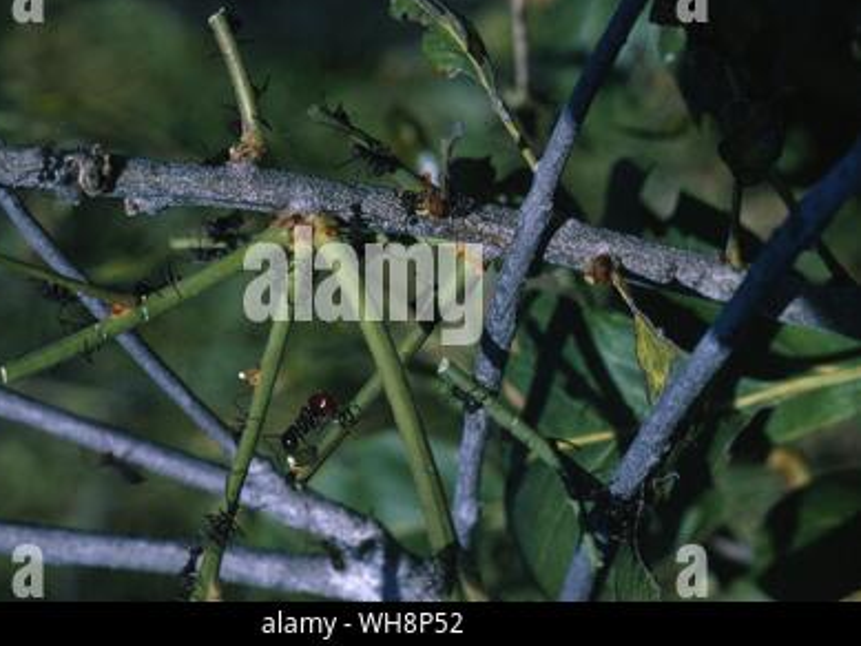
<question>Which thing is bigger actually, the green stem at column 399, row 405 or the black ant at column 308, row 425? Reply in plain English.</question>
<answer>The green stem is bigger in reality.</answer>
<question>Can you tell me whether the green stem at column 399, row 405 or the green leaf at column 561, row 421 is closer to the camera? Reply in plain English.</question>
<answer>Going with the green stem.</answer>
